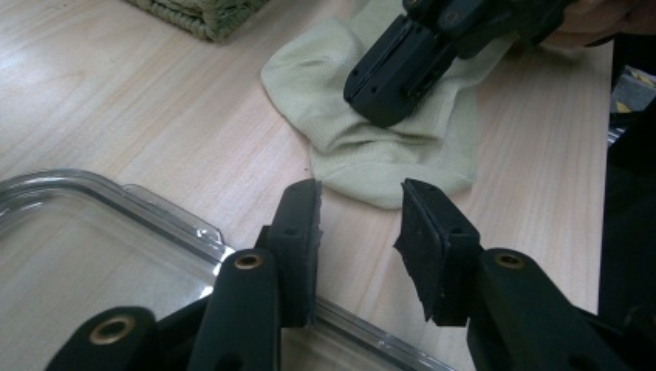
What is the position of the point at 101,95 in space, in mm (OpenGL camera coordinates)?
(-97, 39, -143)

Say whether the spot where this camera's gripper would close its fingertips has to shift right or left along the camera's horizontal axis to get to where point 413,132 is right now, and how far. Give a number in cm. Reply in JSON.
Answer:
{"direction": "right", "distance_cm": 2.5}

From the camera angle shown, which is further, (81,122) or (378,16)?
(378,16)

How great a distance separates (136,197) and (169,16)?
0.315 ft

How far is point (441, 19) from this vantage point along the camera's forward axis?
12.1cm

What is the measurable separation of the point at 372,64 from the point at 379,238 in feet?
0.231

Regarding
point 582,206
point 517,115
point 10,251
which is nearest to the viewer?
point 10,251

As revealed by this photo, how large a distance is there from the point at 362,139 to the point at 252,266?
0.281ft

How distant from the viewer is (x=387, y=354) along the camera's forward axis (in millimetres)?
110

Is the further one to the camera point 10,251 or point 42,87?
point 42,87

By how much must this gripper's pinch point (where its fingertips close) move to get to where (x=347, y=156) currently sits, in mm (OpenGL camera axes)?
(-2, 19, -20)

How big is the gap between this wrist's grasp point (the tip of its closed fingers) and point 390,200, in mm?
19

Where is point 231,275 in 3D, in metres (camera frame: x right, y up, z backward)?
(-0.018, -0.016, -0.061)

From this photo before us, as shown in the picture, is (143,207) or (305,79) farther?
(305,79)

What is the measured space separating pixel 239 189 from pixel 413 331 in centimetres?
8.3

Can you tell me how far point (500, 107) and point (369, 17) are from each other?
87 millimetres

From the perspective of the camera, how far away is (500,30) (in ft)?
0.400

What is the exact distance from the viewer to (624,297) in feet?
0.609

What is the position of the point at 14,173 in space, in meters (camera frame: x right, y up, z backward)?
(-0.114, 0.004, -0.121)

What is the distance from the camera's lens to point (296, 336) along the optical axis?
0.109 meters

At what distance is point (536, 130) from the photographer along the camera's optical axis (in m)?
0.175

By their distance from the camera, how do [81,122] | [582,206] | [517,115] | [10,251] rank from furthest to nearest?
[517,115] > [582,206] > [81,122] > [10,251]

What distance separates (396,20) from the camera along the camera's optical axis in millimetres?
134

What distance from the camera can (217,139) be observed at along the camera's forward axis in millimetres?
141

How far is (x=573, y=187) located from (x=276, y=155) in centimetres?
14.2

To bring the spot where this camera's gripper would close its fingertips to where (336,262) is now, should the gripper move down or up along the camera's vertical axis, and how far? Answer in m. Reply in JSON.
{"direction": "down", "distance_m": 0.021}

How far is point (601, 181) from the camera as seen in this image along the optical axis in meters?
0.165
